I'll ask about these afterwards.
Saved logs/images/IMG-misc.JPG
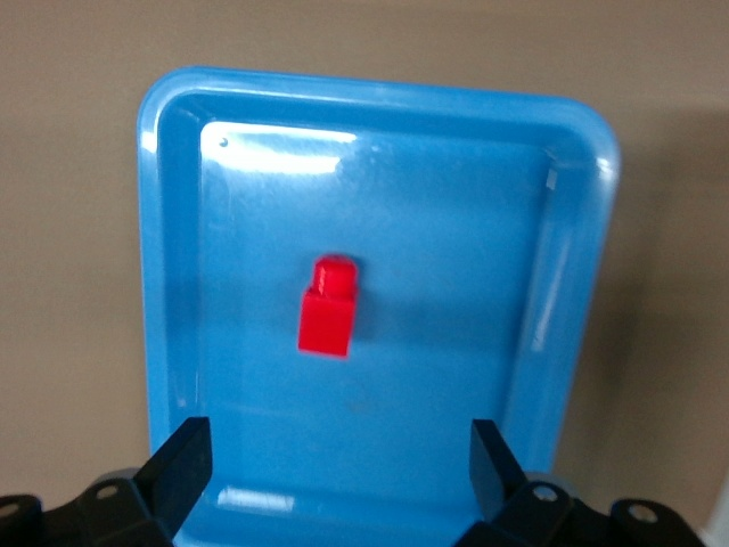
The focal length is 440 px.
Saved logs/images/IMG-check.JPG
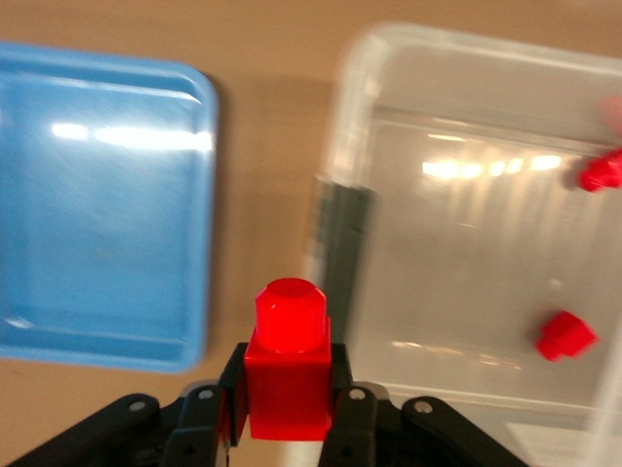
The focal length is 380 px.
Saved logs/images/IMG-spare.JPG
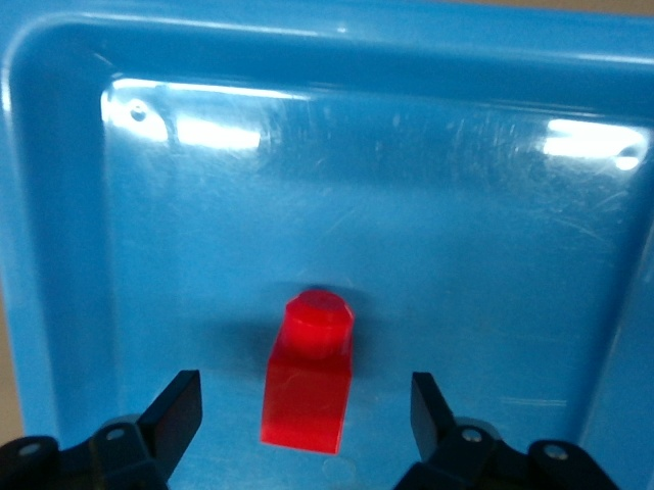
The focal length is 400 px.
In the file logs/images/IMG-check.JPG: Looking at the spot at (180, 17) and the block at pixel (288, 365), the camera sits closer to the block at pixel (288, 365).
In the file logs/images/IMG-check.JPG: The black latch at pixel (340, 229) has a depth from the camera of 25.1 cm.
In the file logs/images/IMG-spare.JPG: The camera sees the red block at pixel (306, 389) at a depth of 14.3 cm.
